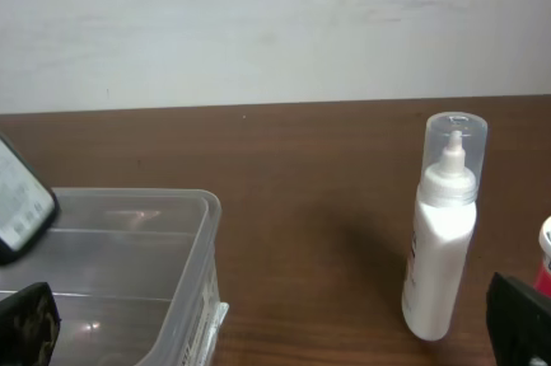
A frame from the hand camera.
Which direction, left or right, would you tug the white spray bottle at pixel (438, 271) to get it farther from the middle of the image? right
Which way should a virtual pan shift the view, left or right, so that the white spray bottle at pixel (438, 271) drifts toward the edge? left
